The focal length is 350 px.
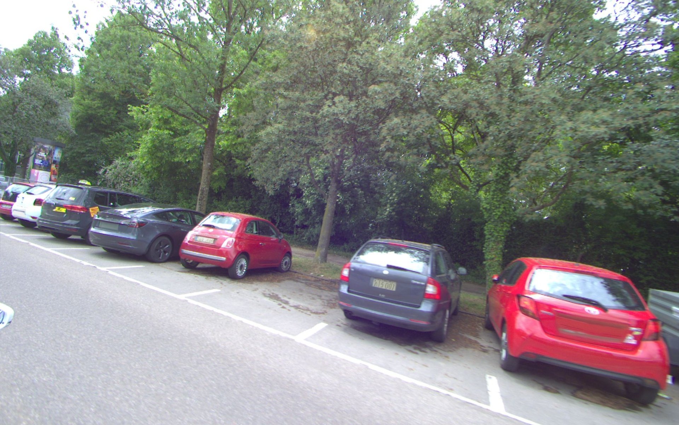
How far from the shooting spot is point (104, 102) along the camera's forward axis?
29113mm

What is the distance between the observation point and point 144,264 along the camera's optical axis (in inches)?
329

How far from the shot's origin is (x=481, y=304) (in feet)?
27.9

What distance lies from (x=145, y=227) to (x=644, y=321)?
365 inches

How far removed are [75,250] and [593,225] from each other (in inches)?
629

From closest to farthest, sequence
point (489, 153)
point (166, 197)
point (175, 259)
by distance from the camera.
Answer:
point (489, 153) < point (175, 259) < point (166, 197)

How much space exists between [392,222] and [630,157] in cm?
1059

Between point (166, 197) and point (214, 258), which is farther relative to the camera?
point (166, 197)

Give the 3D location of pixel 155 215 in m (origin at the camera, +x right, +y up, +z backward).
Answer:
(-4.69, 0.16, -8.84)

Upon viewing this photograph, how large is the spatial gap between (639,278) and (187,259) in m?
13.7

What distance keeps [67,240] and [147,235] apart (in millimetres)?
3950

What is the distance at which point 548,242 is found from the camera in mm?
12237

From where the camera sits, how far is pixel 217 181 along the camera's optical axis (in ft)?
68.8

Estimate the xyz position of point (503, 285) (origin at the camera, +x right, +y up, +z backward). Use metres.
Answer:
(2.78, -1.06, -5.99)

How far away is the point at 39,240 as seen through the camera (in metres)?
9.68

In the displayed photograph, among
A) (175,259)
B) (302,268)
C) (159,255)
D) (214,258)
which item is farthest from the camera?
(302,268)

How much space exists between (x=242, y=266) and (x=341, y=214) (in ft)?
30.4

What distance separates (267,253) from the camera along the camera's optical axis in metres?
9.22

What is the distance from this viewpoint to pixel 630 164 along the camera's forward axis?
270 inches

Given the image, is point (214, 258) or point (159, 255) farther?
point (159, 255)

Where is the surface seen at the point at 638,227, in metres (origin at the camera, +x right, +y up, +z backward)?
(9.39, -0.17, -11.01)

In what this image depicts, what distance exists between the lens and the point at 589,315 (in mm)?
4075

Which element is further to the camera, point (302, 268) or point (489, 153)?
point (302, 268)
